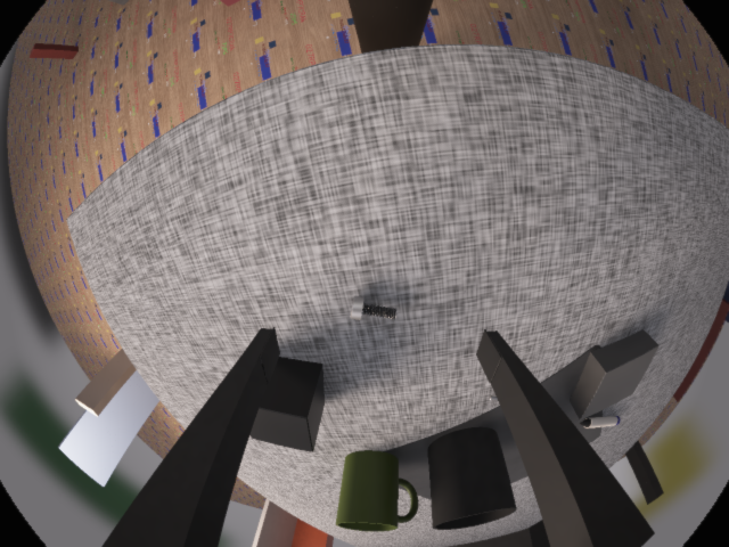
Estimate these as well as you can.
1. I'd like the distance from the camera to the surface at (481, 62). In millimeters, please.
~104 mm
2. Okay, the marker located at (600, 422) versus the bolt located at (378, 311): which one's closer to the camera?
the bolt
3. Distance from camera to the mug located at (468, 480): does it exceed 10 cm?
yes
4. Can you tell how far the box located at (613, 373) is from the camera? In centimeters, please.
~15.3 cm
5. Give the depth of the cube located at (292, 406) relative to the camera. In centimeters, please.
~16.0 cm
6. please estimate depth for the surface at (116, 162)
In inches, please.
~32.0 in
